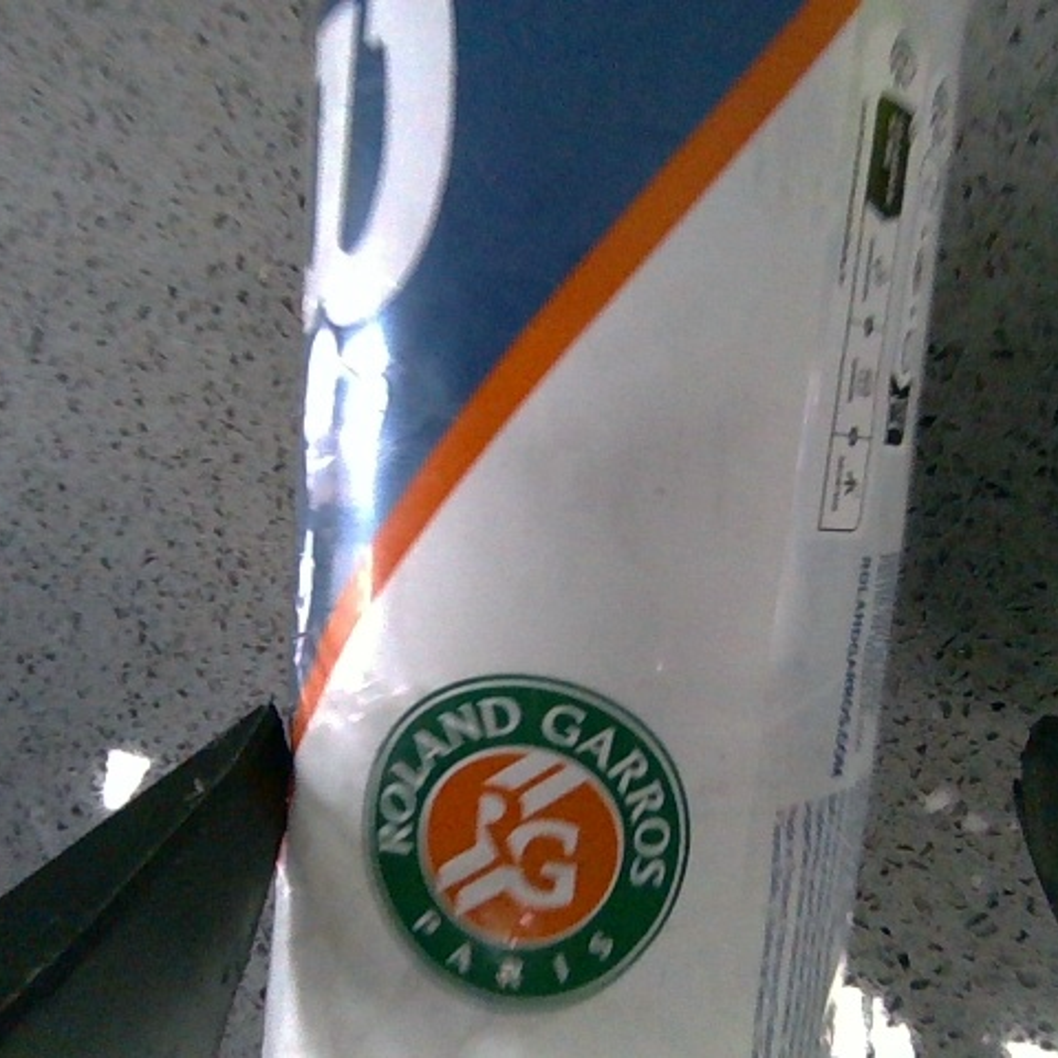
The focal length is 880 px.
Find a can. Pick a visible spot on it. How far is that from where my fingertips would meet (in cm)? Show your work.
Where the fingertips would meet: pixel (634, 736), depth ~ 10.0 cm
Can: pixel (609, 441), depth ~ 7.6 cm
Forward = object depth - fingertip depth = 7.6 - 10.0 = -2.4 cm
Right of the fingertips ~ -0.4 cm
Down from the fingertips ~ -3.1 cm
Distance = sqrt(forward**2 + right**2 + down**2) = sqrt((-2.4)**2 + (-0.4)**2 + (-3.1)**2) = 3.9 cm
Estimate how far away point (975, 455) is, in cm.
13.3
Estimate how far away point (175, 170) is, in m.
0.18
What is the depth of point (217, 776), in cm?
8.4
